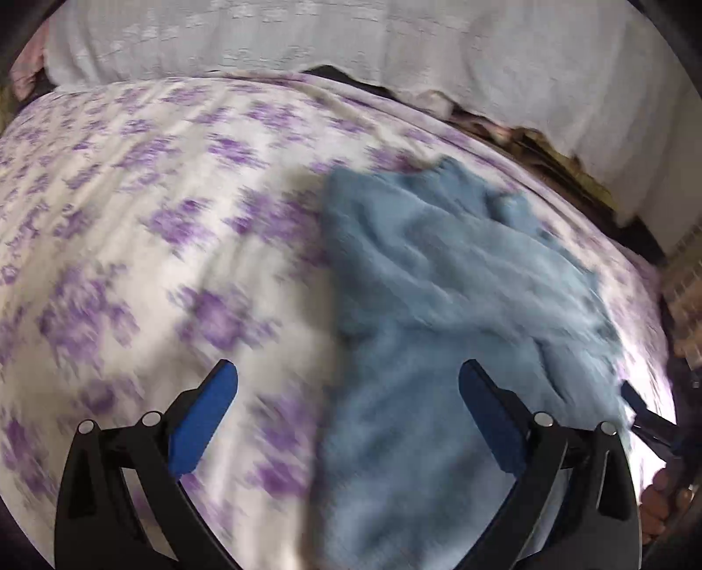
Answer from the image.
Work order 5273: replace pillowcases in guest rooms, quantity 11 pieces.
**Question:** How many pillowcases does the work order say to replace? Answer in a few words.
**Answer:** 11 pieces

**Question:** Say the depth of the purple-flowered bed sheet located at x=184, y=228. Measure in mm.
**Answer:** 156

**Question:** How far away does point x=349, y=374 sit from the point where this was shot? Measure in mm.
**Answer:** 137

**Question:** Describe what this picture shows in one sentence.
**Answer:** A blue garment lies partly folded on a white sheet with purple flowers, with black gripper jaws with blue pads in the foreground and a white cloth behind.

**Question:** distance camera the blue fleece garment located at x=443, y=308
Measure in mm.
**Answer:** 149

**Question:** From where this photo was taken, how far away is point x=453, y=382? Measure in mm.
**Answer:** 140

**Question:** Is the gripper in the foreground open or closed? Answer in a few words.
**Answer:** It is open.

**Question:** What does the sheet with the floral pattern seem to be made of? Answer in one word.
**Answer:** Fabric

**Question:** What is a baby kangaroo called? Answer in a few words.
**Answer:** A joey

